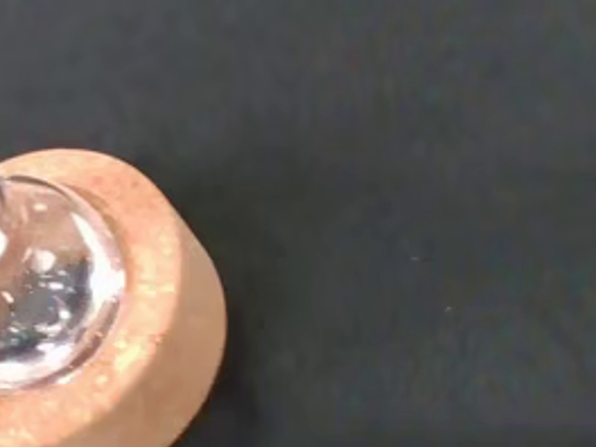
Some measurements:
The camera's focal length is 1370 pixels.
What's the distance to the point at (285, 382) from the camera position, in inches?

Looks like 12 inches.

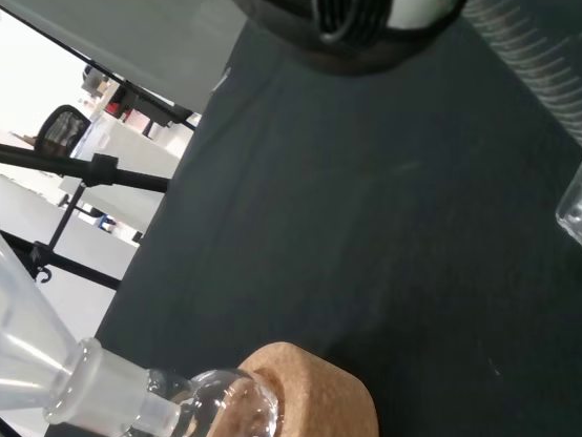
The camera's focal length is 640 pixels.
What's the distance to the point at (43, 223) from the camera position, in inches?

Looks like 107 inches.

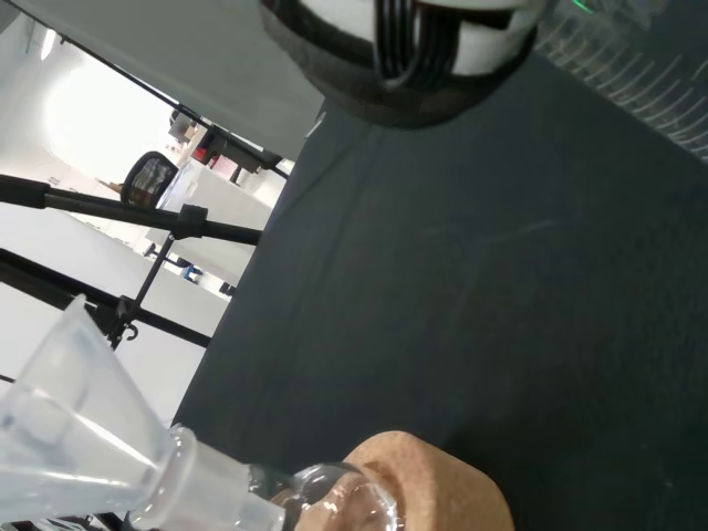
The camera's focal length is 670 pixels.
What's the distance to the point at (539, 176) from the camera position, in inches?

Looks like 11 inches.

